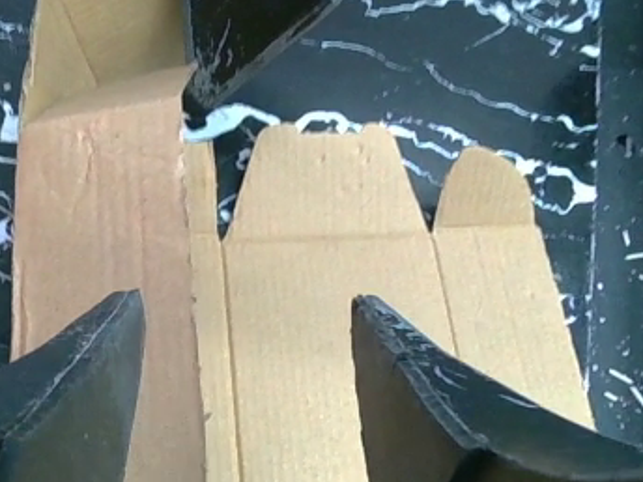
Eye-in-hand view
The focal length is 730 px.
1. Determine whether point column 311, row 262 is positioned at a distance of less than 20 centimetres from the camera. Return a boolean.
False
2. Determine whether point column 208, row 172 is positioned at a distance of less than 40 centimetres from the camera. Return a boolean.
True
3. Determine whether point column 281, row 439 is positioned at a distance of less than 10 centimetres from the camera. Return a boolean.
False
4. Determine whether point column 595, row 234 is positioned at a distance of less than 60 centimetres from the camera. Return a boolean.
True
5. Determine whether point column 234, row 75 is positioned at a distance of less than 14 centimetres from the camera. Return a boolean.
False
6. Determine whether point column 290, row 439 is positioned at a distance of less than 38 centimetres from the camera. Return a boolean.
True
